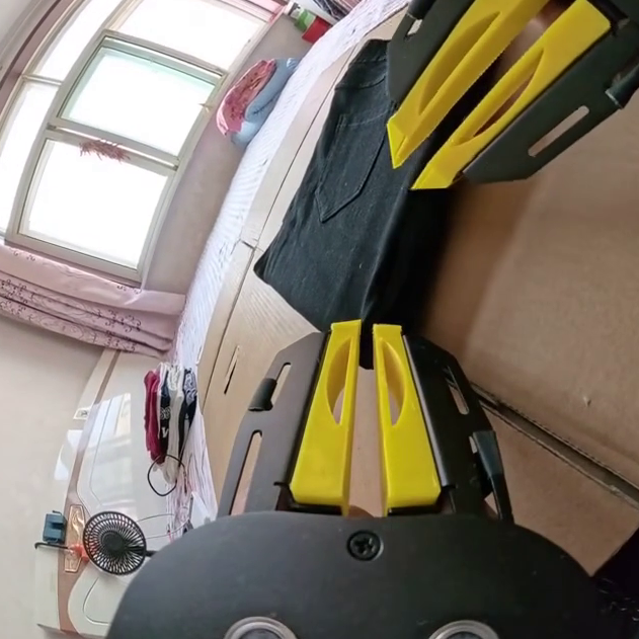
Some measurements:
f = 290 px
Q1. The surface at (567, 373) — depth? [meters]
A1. Approximately 0.137 meters.

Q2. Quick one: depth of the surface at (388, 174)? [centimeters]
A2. It's 27.2 centimeters away.

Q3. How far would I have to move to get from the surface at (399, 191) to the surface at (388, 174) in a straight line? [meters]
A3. Around 0.047 meters.

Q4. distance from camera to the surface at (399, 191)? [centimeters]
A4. Close to 24.1 centimeters.

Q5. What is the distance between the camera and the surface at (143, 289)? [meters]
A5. 2.763 meters, roughly.

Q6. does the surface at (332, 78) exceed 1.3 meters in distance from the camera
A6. No.

